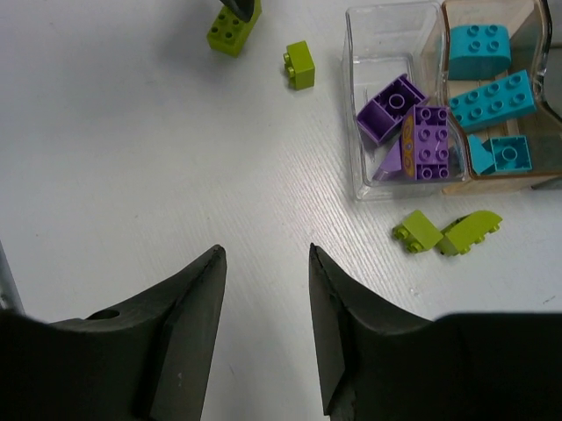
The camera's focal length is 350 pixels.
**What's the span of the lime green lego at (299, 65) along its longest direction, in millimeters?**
~42mm.

